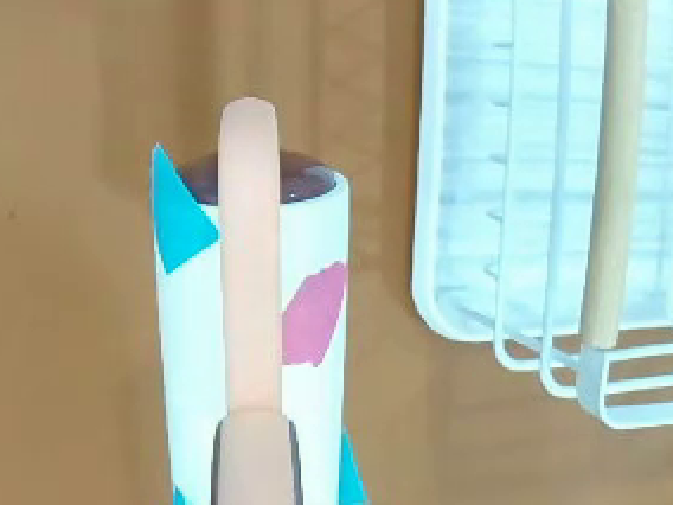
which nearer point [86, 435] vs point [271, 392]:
point [271, 392]
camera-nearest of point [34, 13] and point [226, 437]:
point [226, 437]
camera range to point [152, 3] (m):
0.349
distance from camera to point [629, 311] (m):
0.471
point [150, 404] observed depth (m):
0.384
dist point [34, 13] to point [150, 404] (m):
0.182
